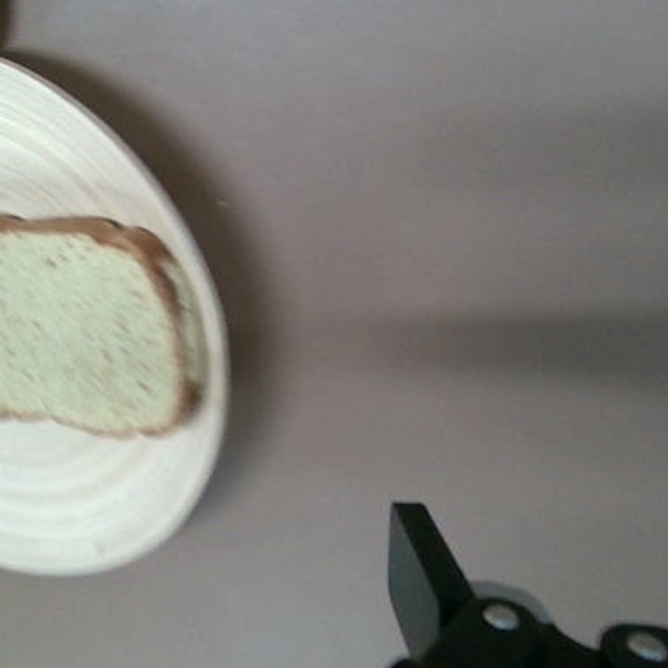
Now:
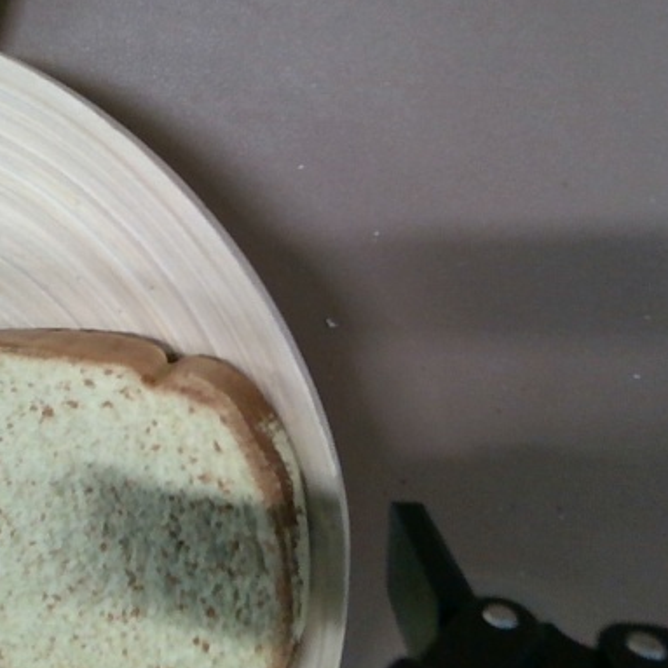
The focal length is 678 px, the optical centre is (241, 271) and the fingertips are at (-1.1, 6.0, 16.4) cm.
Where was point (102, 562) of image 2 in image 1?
[91, 347]
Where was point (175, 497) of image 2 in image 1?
[121, 306]
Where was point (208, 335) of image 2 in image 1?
[135, 215]
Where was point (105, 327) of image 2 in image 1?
[84, 214]
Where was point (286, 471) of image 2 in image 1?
[174, 287]
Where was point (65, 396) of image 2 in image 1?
[60, 254]
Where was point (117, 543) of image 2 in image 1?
[96, 335]
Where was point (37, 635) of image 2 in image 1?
[64, 393]
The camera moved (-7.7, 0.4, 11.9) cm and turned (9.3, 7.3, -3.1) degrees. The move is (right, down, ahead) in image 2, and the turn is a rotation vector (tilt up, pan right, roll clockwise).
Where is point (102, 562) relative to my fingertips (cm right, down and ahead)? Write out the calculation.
In image 1: (91, 347)
Lens distortion: small
Corrected for the turn = (91, 347) rotated by (-9.3, -7.3, 3.1) degrees = (-17, 455)
Parallax in x = -17 - 102 = -119 px
Pixels from centre = -17 - 241 = -258 px
Depth = (focal length × move right - pixels from centre × move ahead) / parallax = (678 × (-7.7) - (-258) × 11.9) / (-119) = (-5220.6 - (-3070.2)) / (-119) = -2150.4 / (-119) = 18.1 cm
Right of the camera = (x - centre x) × depth / focal length = (102 - 241) × 18.1 / 678 = -3.7 cm
Down from the camera = (y - centre y) × depth / focal length = (562 - 271) × 18.1 / 678 = 7.8 cm
From the fingertips = (right, down, depth) - fingertips = (-3.7, 7.8, 18.1) - (-1.1, 6.0, 16.4) = (-2.6, 1.8, 1.7) cm
Between the fingers? no
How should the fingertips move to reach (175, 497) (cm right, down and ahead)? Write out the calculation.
In image 1: (121, 306)
Lens distortion: small
Corrected for the turn = (121, 306) rotated by (-9.3, -7.3, 3.1) degrees = (21, 412)
Parallax in x = 21 - 175 = -154 px
Pixels from centre = 21 - 241 = -220 px
Depth = (focal length × move right - pixels from centre × move ahead) / parallax = (678 × (-7.7) - (-220) × 11.9) / (-154) = (-5220.6 - (-2618)) / (-154) = -2602.6 / (-154) = 16.9 cm
Right of the camera = (x - centre x) × depth / focal length = (175 - 241) × 16.9 / 678 = -1.6 cm
Down from the camera = (y - centre y) × depth / focal length = (497 - 271) × 16.9 / 678 = 5.6 cm
From the fingertips = (right, down, depth) - fingertips = (-1.6, 5.6, 16.9) - (-1.1, 6.0, 16.4) = (-0.5, -0.4, 0.5) cm
Between the fingers? maybe
